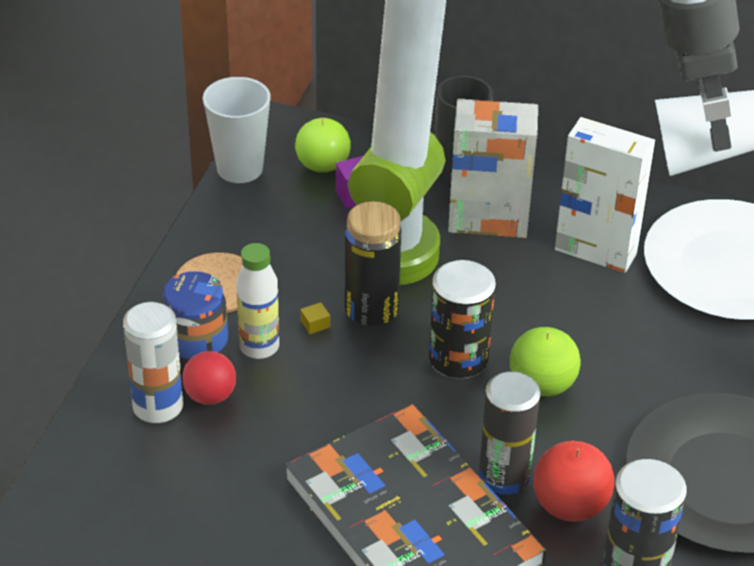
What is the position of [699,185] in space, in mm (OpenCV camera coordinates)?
(464, -140, 2492)

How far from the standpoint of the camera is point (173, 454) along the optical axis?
5.934ft

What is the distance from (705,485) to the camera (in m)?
1.785

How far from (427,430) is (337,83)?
0.896 metres

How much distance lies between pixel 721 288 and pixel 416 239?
0.358 meters

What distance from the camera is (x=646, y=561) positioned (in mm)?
1660

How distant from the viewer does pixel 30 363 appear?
3.087 metres

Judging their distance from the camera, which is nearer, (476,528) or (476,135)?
(476,528)

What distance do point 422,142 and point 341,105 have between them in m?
0.720

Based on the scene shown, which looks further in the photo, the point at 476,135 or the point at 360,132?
the point at 360,132

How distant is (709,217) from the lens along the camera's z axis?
2086 mm

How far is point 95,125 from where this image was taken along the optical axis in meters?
3.592

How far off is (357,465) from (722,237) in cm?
57.8

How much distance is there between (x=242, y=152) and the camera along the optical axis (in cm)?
209.5

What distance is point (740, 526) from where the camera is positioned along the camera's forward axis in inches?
68.64

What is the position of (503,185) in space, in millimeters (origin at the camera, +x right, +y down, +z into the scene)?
(148, -114, 2016)

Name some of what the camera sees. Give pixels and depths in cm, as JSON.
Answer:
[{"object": "ball", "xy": [209, 377], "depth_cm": 182.3}, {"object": "jar", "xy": [197, 314], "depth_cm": 183.4}]

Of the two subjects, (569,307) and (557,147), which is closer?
(569,307)
